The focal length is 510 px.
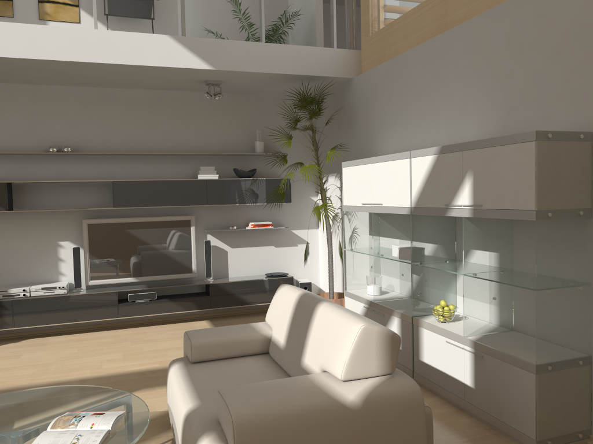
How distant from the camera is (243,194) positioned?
19.7 feet

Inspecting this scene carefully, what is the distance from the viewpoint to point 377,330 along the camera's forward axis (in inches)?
94.9

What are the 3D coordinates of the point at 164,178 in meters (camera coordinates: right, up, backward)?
(-1.54, 0.51, -5.99)

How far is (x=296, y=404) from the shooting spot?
2.18 meters

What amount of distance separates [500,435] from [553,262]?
3.57 feet

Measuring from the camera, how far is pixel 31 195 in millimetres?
5525

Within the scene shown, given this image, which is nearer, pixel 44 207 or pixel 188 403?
pixel 188 403

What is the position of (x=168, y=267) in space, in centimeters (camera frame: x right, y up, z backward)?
(-148, -53, -596)

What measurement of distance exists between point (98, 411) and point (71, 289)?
3424mm

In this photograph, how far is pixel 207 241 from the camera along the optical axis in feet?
19.9

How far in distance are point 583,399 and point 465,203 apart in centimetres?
130

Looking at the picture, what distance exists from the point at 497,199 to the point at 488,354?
0.94m

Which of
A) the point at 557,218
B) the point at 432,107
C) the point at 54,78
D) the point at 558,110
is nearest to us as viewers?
the point at 557,218

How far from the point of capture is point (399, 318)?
4.09m

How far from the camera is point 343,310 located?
2641mm

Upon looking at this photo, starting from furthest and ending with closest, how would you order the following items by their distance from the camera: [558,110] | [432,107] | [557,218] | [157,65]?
[157,65] → [432,107] → [558,110] → [557,218]

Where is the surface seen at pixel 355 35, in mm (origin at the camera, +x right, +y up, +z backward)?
(658, 2090, -5748)

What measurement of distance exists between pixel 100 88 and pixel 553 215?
15.9ft

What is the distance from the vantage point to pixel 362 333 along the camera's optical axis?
238 cm

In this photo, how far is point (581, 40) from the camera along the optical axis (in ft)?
9.44

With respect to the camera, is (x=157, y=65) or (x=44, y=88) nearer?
(x=157, y=65)

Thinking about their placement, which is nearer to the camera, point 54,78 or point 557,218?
point 557,218

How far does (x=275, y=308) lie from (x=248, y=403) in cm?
121
